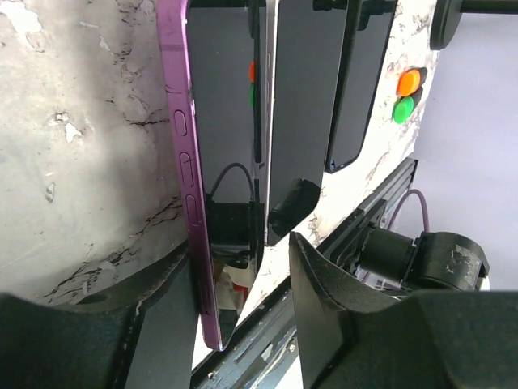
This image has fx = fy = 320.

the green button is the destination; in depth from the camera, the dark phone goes farther
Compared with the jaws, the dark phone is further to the right in the image.
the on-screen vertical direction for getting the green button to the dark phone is up
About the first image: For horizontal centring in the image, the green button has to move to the left.
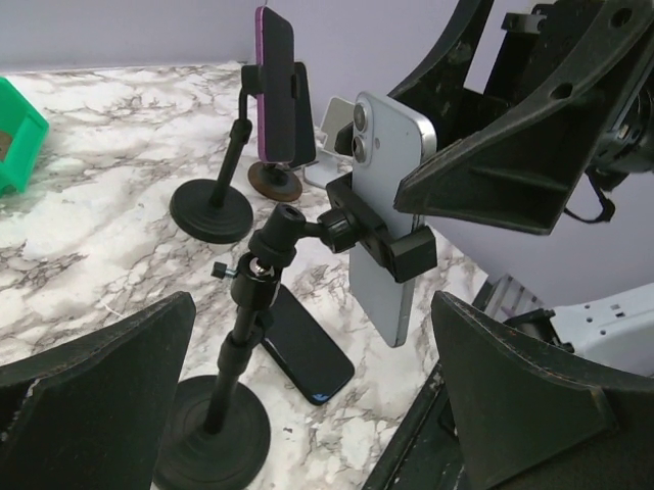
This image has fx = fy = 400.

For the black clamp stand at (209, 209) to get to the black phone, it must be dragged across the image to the right.
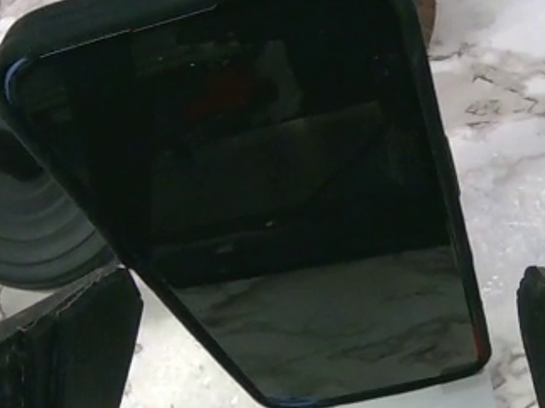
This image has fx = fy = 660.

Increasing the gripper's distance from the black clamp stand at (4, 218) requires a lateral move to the right.
